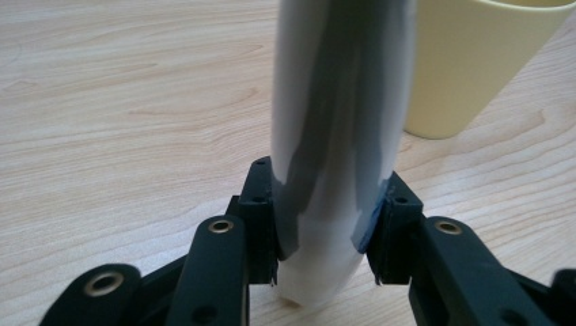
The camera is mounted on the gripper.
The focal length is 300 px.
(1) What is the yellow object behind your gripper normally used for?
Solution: Holding drinks
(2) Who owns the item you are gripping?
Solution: Can't tell from the photo
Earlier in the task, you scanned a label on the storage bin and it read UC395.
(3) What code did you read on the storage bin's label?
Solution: The label on the storage bin read UC395.
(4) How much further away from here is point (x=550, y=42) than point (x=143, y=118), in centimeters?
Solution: Around 10.2 centimeters.
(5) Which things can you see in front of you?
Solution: Black gripper fingers, a white and grey object, a yellow cup, a wood-grain surface
